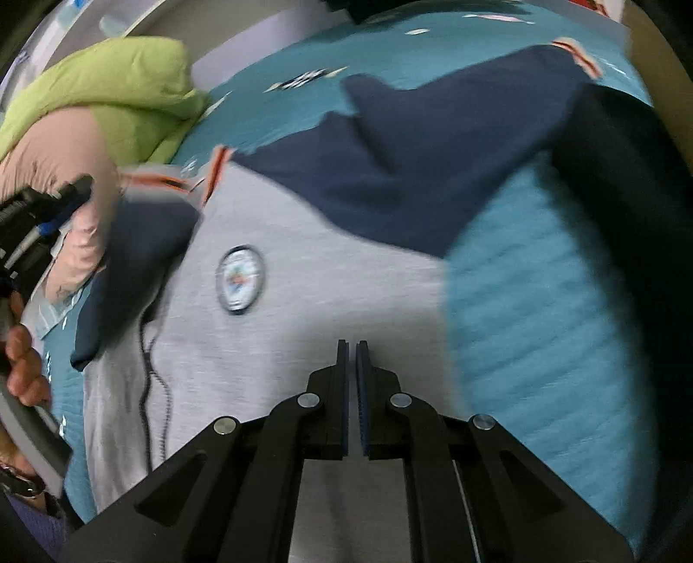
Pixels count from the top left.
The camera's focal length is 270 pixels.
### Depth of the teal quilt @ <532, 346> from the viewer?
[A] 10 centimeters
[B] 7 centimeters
A

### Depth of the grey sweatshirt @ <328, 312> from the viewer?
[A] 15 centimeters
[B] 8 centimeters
A

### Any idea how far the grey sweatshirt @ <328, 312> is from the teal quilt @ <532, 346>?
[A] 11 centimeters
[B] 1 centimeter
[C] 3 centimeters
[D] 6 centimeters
A

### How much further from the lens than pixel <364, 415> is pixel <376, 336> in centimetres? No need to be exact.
6 centimeters.

